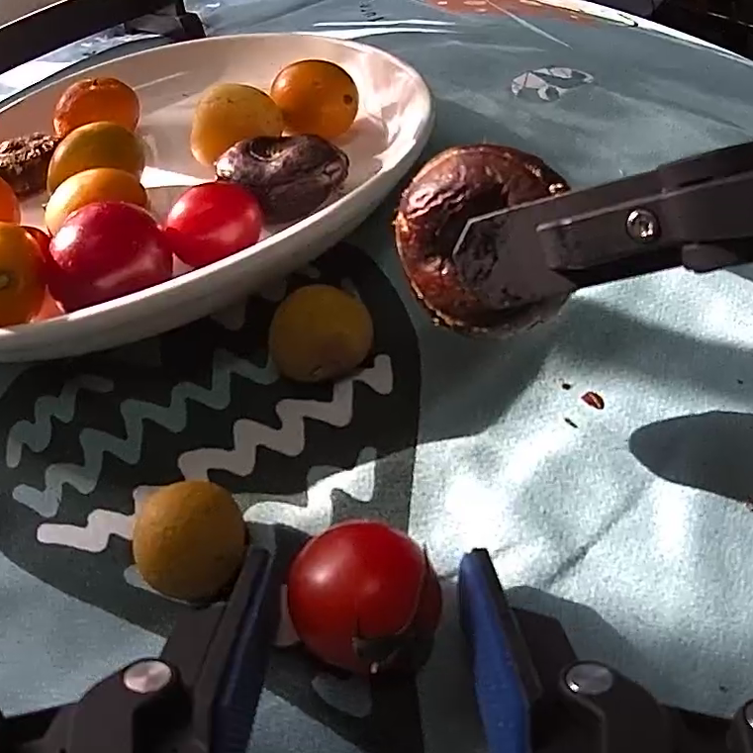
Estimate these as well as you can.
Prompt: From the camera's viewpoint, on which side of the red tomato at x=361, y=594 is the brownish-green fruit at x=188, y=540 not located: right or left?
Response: Right

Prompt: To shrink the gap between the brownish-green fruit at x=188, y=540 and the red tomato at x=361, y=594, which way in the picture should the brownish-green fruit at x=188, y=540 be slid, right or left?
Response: Right

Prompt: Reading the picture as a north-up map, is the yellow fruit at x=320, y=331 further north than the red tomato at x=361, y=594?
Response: Yes

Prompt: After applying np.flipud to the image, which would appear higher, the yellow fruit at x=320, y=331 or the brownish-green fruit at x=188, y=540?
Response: The brownish-green fruit

